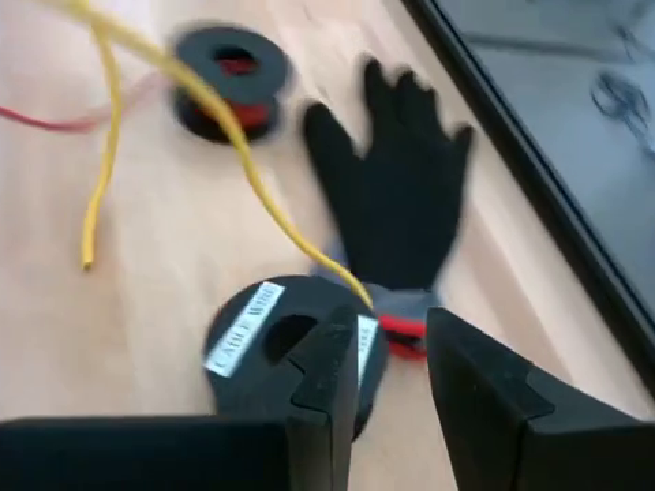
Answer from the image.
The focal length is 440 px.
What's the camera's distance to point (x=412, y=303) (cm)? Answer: 22.6cm
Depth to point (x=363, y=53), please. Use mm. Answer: 351mm
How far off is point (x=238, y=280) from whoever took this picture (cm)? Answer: 21.8cm
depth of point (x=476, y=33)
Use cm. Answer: 206.0cm
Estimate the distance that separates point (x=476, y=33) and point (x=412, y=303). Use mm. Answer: 2209mm
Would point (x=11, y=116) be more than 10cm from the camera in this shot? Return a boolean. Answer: True
